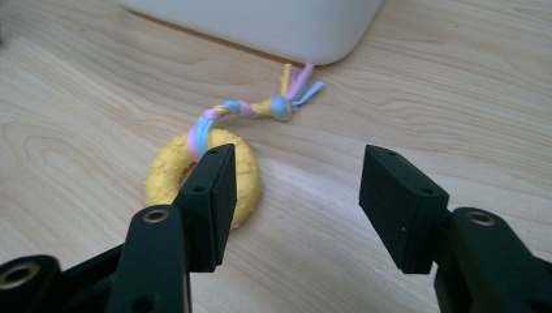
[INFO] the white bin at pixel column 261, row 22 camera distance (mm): 195
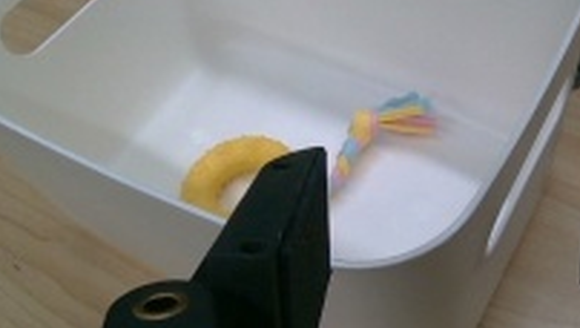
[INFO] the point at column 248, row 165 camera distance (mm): 361
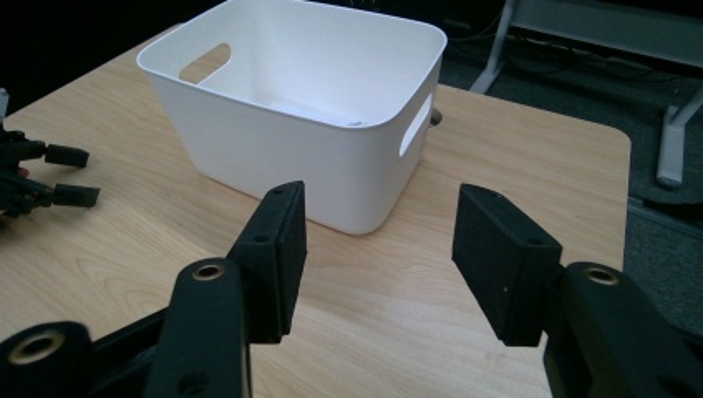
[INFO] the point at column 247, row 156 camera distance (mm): 333
